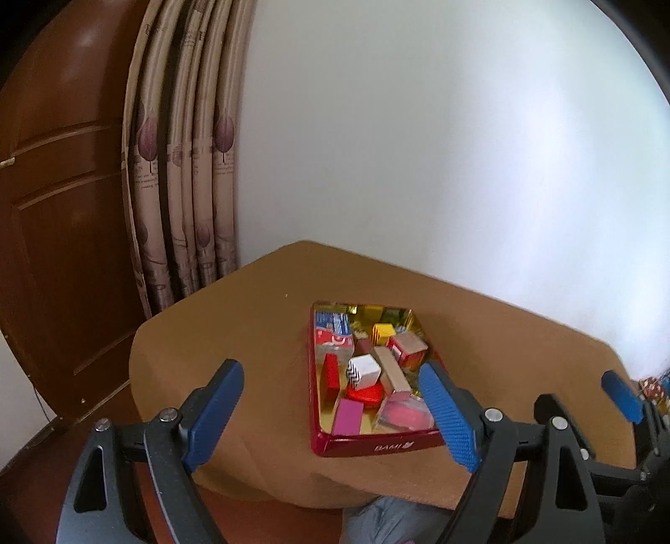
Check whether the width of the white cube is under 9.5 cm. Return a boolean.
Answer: true
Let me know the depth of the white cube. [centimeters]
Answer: 31.4 cm
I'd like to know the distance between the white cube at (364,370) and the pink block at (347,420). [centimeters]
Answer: 6.7 cm
